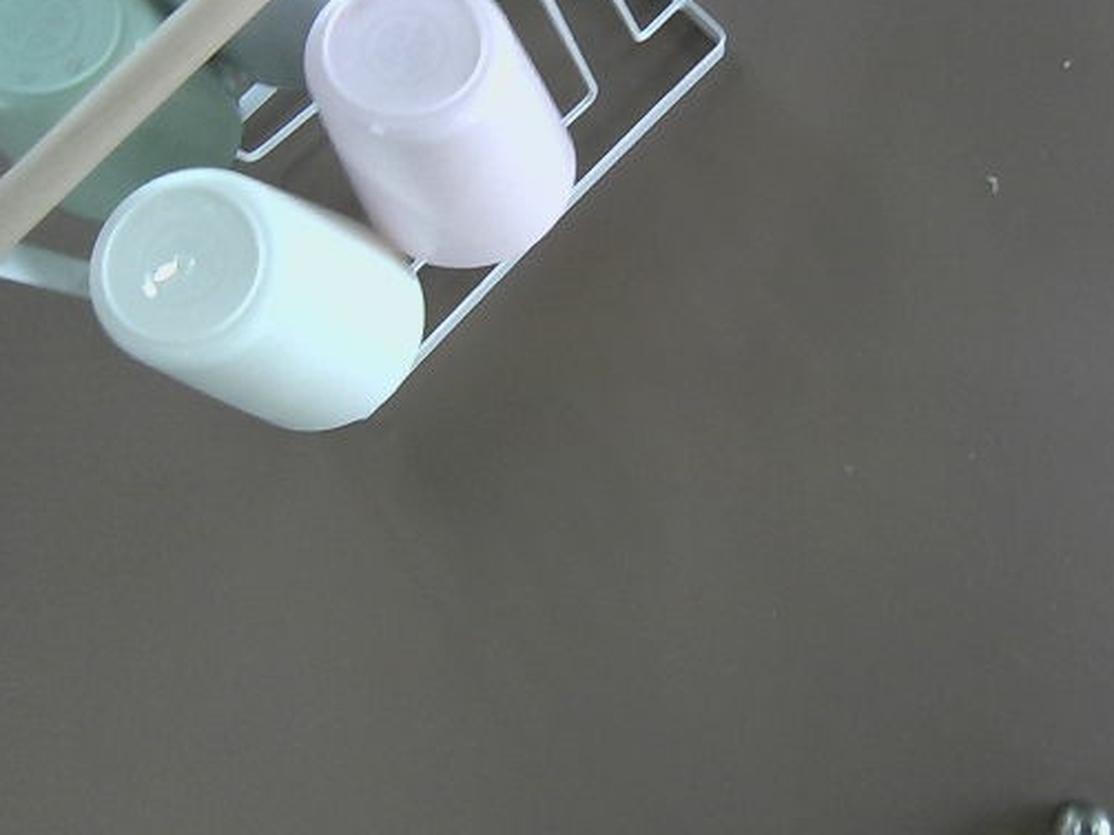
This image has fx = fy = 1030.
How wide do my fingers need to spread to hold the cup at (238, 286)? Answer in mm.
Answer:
60 mm.
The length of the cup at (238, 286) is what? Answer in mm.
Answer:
101 mm.
